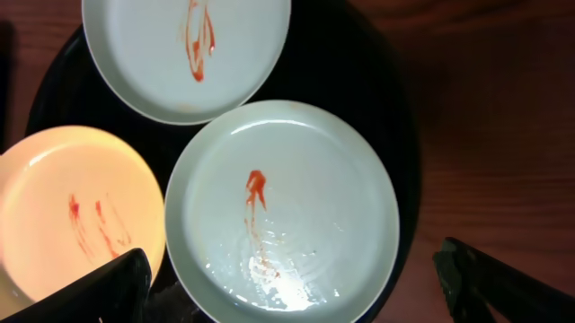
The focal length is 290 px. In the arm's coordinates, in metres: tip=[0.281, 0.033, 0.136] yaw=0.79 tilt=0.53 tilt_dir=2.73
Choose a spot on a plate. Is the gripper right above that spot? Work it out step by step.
Plate: pixel (282, 214)
Going straight down, the gripper lands at: (322, 215)
Gap right in the image ≈ -0.033 m
Gap up in the image ≈ 0.000 m
Image right, in the arm's axes = (cos(yaw), sin(yaw)) = (cos(0.79), sin(0.79)) = (0.704, 0.710)
Image up, in the arm's axes = (-sin(yaw), cos(yaw)) = (-0.710, 0.704)
Move = gap right * image right + gap up * image up = -0.033 * (0.704, 0.710) + 0.000 * (-0.710, 0.704) = (-0.023, -0.023) m
New position = tip + move = (0.281, 0.033) + (-0.023, -0.023) = (0.258, 0.010) m
Length of the move = sqrt((-0.023)^2 + (-0.023)^2) = 0.033 m
Lined up (within 0.02 m)? 0.033 >= 0.02, so no
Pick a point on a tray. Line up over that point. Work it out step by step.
Tray: pixel (334, 73)
Going straight down, the gripper lands at: (322, 215)
Gap right in the image ≈ 0.010 m
Gap up in the image ≈ 0.115 m
Image right, in the arm's axes = (cos(yaw), sin(yaw)) = (cos(0.79), sin(0.79)) = (0.704, 0.710)
Image up, in the arm's axes = (-sin(yaw), cos(yaw)) = (-0.710, 0.704)
Move = gap right * image right + gap up * image up = 0.010 * (0.704, 0.710) + 0.115 * (-0.710, 0.704) = (-0.075, 0.088) m
New position = tip + move = (0.281, 0.033) + (-0.075, 0.088) = (0.206, 0.121) m
Length of the move = sqrt((-0.075)^2 + 0.088^2) = 0.116 m
Lined up before moving (within 0.02 m)? 0.116 >= 0.02, so no
